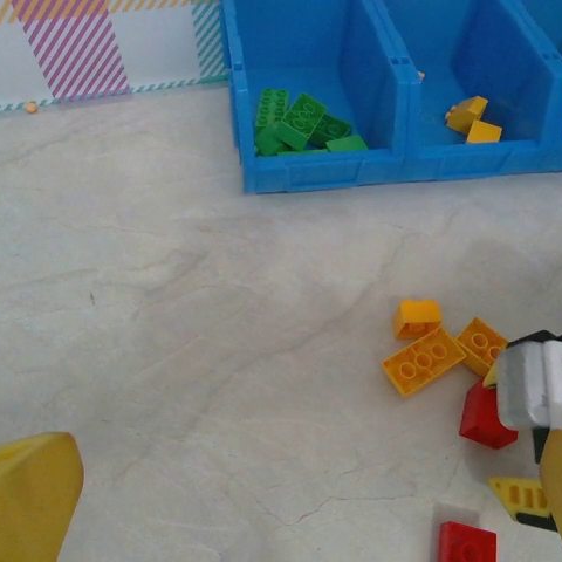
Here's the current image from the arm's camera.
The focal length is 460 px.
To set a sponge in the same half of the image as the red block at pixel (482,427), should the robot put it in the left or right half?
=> right
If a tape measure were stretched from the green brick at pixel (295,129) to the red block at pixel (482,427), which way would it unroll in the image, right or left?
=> right
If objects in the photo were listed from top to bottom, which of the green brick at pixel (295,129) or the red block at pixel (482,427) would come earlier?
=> the green brick
